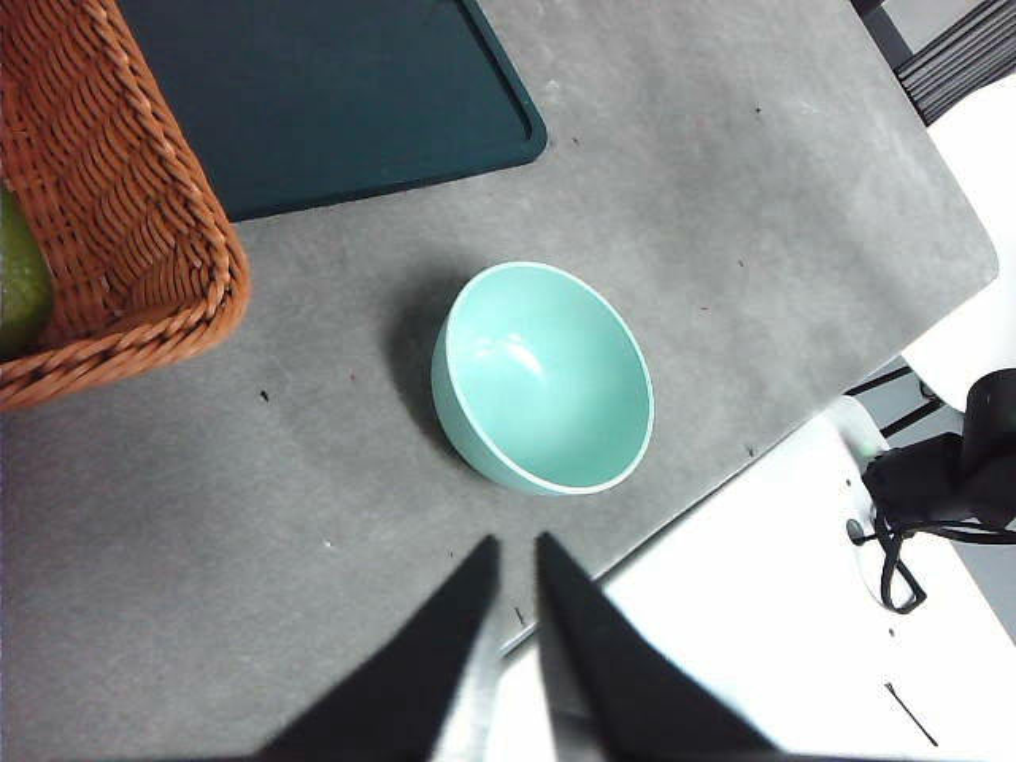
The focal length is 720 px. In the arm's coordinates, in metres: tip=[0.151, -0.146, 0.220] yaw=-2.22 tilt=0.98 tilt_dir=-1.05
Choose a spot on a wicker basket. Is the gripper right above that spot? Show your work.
Wicker basket: pixel (138, 245)
Going straight down, the gripper lands at: (257, 688)
Offset right in the picture ≈ -0.082 m
Offset up in the picture ≈ 0.154 m
Picture right, in the arm's axes = (cos(yaw), sin(yaw)) = (cos(-2.22), sin(-2.22)) = (-0.605, -0.797)
Picture up, in the arm's axes = (-sin(yaw), cos(yaw)) = (0.797, -0.605)
Move = offset right × picture right + offset up × picture up = -0.082 × (-0.605, -0.797) + 0.154 × (0.797, -0.605) = (0.172, -0.028) m
New position = tip + move = (0.151, -0.146) + (0.172, -0.028) = (0.323, -0.174) m
Length of the move = √(0.172² + (-0.028)²) = 0.174 m
Lined up (within 0.02 m)? 0.174 ≥ 0.02, so no
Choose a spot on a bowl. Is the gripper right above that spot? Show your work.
Bowl: pixel (542, 384)
Going straight down, the gripper lands at: (257, 688)
Offset right in the picture ≈ 0.126 m
Offset up in the picture ≈ 0.163 m
Picture right, in the arm's axes = (cos(yaw), sin(yaw)) = (cos(-2.22), sin(-2.22)) = (-0.605, -0.797)
Picture up, in the arm's axes = (-sin(yaw), cos(yaw)) = (0.797, -0.605)
Move = offset right × picture right + offset up × picture up = 0.126 × (-0.605, -0.797) + 0.163 × (0.797, -0.605) = (0.054, -0.199) m
New position = tip + move = (0.151, -0.146) + (0.054, -0.199) = (0.205, -0.345) m
Length of the move = √(0.054² + (-0.199)²) = 0.206 m
Lined up (within 0.02 m)? 0.206 ≥ 0.02, so no
